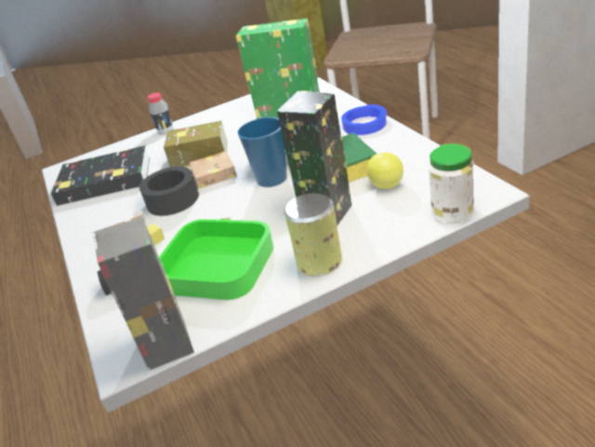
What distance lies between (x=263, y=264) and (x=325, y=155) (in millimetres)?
201

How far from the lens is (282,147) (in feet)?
3.706

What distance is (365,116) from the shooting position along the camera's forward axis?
1340 mm

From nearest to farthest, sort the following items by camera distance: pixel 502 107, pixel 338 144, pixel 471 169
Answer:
pixel 471 169, pixel 338 144, pixel 502 107

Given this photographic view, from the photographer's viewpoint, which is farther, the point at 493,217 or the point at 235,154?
the point at 235,154

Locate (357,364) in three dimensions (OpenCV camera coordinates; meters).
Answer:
(0.175, 0.411, 1.734)

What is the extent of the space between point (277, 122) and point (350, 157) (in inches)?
6.24

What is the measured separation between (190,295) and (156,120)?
65.1 centimetres

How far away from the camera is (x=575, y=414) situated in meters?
1.477

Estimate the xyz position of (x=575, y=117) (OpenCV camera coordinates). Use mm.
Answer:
(1100, -417, 2348)

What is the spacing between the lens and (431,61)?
275.5 cm

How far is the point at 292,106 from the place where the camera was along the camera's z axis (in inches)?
36.38

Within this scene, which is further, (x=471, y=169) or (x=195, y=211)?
(x=195, y=211)

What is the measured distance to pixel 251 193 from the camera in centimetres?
115.9

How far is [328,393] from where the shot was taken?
1669mm

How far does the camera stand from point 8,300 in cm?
231.3

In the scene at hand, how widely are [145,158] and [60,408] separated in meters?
0.932
